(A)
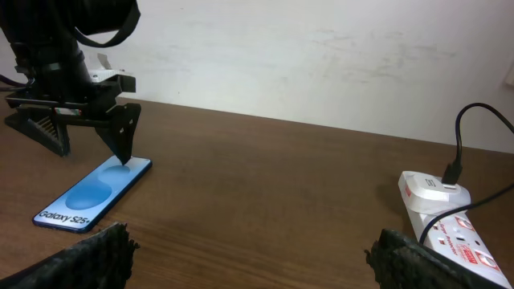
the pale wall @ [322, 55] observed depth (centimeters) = 54.7
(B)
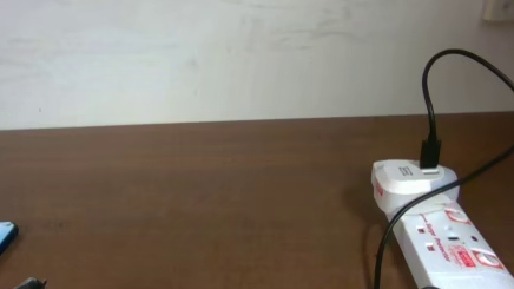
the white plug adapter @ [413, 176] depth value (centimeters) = 35.3
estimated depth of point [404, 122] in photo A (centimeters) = 57.1
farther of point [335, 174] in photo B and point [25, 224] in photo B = point [335, 174] in photo B
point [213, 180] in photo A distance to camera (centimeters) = 40.7
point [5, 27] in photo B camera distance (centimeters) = 55.8
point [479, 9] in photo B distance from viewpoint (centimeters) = 56.4
